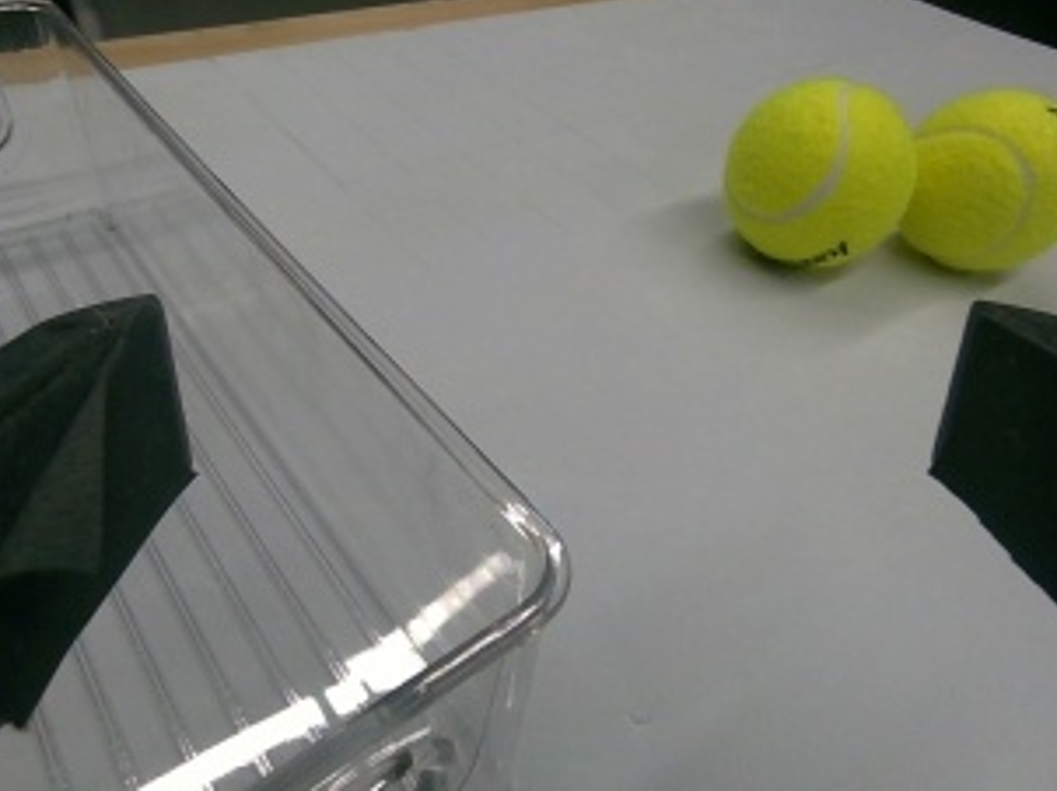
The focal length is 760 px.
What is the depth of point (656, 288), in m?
0.27
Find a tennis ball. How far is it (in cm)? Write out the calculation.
Location: (820, 155)
Edge pixels: (726, 171), (915, 171)
Span in the image = 915 - 726 = 189 px
Physical span ≈ 6.4 cm
Depth = focal length * physical span / span in the image = 760 * 6.4 / 189 = 25.7 cm
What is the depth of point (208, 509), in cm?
18.5
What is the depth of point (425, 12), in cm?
50.1
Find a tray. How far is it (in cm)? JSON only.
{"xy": [299, 656], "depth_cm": 16.0}
